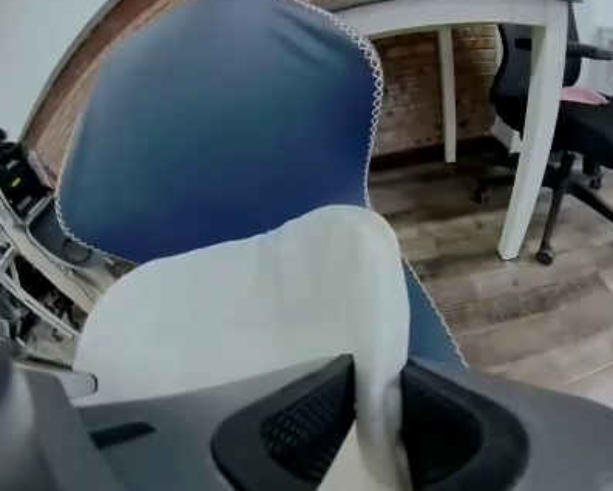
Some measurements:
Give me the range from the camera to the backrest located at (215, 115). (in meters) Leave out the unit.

0.286

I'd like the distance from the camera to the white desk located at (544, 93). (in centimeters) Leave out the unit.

25.5

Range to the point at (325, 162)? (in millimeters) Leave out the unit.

307

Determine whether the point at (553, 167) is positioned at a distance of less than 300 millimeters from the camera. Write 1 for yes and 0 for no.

0

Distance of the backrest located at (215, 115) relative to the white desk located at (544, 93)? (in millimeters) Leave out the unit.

590

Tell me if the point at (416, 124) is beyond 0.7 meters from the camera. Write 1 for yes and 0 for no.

1

